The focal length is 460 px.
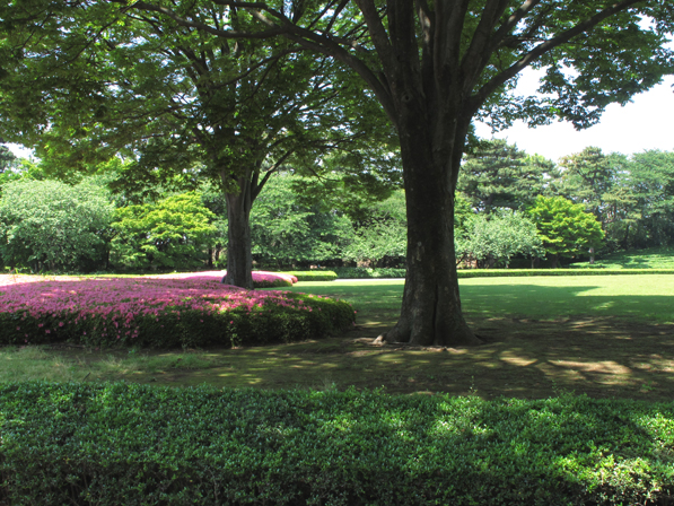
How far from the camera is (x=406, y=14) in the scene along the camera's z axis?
6583mm

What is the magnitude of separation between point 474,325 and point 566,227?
144 ft

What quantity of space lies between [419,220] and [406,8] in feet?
9.83

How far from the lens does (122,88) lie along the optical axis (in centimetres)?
1080

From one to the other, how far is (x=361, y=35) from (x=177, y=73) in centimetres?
418

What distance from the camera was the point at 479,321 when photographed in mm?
9876

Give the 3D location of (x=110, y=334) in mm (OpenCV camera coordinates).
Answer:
(-3497, 1262, 7035)

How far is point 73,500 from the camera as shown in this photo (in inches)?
95.1

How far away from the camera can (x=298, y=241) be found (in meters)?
38.5

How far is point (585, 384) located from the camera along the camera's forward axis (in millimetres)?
4383

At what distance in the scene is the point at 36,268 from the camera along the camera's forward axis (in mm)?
32833

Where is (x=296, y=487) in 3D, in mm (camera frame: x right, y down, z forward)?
(-203, 1168, 2282)

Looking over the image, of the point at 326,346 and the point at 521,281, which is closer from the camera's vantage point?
the point at 326,346

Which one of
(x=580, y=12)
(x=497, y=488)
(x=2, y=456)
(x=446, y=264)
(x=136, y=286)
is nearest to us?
(x=497, y=488)

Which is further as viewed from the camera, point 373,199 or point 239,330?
point 373,199

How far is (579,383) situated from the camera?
4.43 m

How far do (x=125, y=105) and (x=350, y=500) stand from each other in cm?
947

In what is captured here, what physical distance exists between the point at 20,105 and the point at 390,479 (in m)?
8.43

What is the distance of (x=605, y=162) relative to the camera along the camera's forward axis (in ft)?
192

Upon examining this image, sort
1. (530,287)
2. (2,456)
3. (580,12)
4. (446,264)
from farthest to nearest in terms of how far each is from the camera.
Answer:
1. (530,287)
2. (580,12)
3. (446,264)
4. (2,456)

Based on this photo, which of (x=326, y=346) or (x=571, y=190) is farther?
(x=571, y=190)

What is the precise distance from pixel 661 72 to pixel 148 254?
31.4 metres

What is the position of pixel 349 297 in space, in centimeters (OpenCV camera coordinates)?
(43, 157, 1623)
